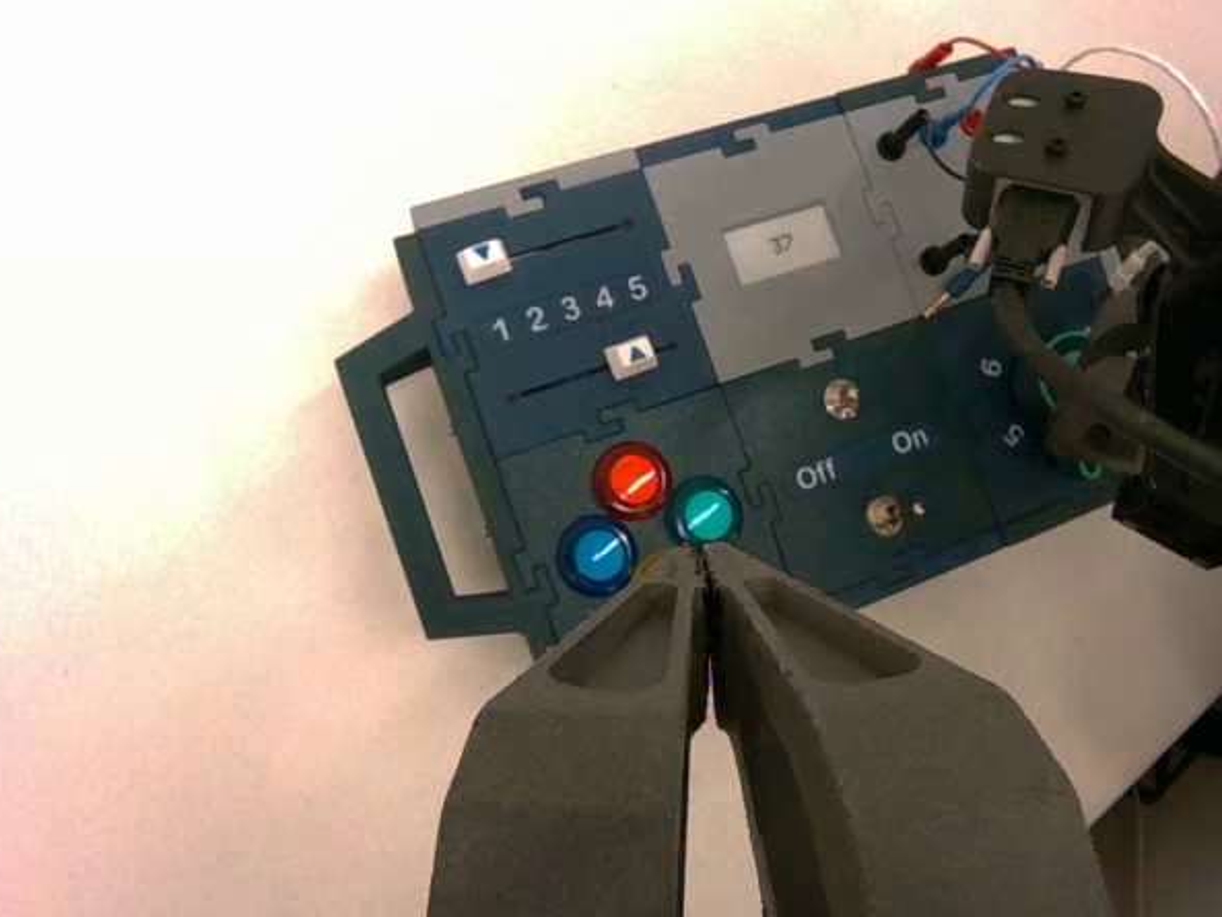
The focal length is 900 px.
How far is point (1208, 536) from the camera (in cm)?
27.9
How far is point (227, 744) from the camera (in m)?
0.395
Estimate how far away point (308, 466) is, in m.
0.415
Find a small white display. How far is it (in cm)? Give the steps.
Position in the image: (779, 242)
Opposite edges: (732, 259), (831, 229)
Size in the image = √((831 − 732)² + (259 − 229)²) = 103 px
Actual size ≈ 4.9 cm
Depth = focal length × actual size / size in the image = 900 × 4.9 / 103 = 42.8 cm
